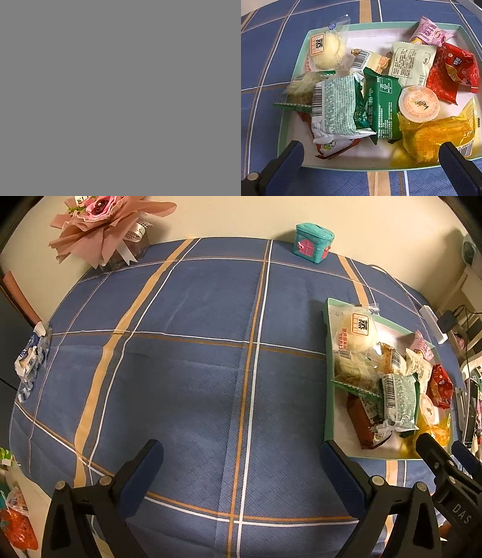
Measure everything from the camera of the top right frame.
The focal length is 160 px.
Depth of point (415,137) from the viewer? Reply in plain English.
That's 0.152 m.
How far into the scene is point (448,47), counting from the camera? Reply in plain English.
Roughly 0.179 m.
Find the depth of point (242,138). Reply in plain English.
Its depth is about 0.221 m.
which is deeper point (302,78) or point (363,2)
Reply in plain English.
Point (363,2) is further away.
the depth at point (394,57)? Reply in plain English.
0.211 m from the camera.
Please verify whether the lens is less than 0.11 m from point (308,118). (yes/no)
no
